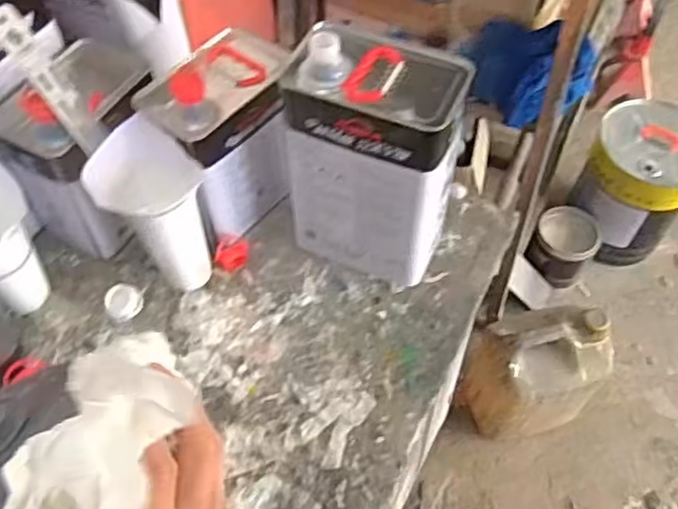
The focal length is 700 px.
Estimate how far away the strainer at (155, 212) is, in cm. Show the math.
Edges: (97, 148), (212, 272)
Real span: about 18.6 cm
Span in pixels = sqrt((212 - 97)^2 + (272 - 148)^2) = 169 px
Distance from the camera = focal length * real span / span in pixels = 700 * 18.6 / 169 = 77.0 cm
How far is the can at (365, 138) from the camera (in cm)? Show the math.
Edges: (393, 38), (336, 263)
Real span: about 25.3 cm
Span in pixels = sqrt((393 - 336)^2 + (263 - 38)^2) = 232 px
Distance from the camera = focal length * real span / span in pixels = 700 * 25.3 / 232 = 76.3 cm
